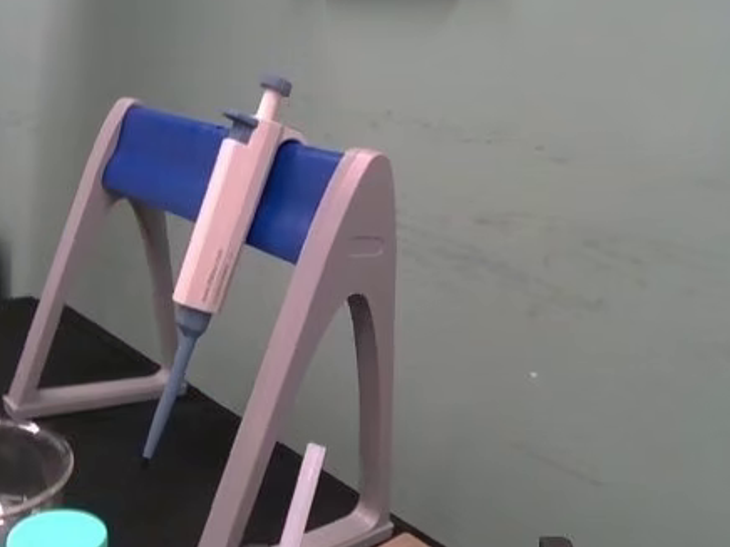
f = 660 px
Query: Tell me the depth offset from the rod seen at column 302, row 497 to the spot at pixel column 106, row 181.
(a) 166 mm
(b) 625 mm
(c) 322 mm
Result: c
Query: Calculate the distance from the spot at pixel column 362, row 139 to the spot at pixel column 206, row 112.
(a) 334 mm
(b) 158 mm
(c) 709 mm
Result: a
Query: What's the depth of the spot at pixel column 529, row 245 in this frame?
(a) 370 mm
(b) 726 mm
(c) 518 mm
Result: b
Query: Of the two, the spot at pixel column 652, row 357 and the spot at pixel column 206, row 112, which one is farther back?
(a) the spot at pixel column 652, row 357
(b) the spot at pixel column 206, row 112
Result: b
